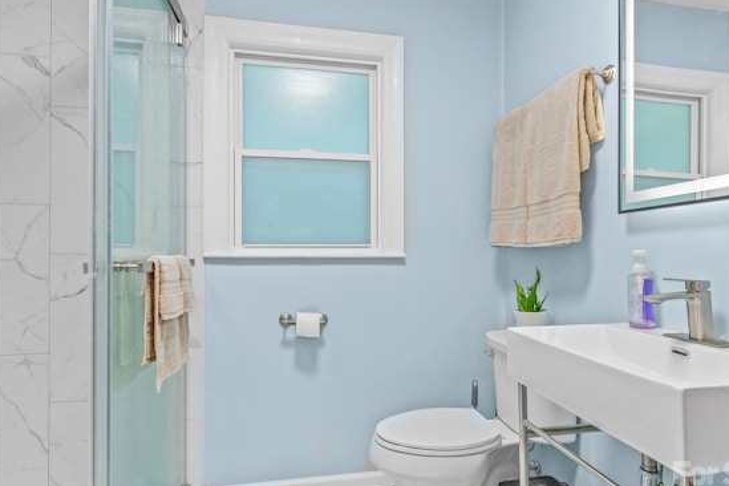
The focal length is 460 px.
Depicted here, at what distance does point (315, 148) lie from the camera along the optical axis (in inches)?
82.3

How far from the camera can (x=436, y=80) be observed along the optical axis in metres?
2.13

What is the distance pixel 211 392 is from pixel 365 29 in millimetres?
1704

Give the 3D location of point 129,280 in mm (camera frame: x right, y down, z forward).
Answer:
(-669, 109, 1349)

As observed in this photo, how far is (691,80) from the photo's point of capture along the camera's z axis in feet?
3.75

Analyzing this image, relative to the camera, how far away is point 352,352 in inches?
80.4

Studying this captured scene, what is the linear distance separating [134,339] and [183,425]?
712mm

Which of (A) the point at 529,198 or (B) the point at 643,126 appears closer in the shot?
(B) the point at 643,126

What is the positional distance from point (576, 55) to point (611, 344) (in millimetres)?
1023

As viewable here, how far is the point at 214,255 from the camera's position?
6.38 feet

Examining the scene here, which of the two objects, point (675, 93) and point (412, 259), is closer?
point (675, 93)

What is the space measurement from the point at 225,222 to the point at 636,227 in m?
1.52

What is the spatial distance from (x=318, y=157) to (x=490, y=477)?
1.47m

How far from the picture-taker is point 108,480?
1.18 metres

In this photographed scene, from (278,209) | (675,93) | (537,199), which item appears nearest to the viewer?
(675,93)

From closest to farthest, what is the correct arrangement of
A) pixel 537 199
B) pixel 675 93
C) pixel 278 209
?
1. pixel 675 93
2. pixel 537 199
3. pixel 278 209

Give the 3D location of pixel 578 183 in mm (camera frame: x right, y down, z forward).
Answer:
(692, -191, 1470)

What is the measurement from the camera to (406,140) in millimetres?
2103

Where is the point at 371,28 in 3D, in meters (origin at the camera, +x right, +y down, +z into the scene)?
(0.03, -0.95, 2.08)

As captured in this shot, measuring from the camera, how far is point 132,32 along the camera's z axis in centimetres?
139

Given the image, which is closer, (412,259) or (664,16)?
(664,16)

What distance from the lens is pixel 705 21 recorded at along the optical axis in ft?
3.63

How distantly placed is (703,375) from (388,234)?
4.35ft
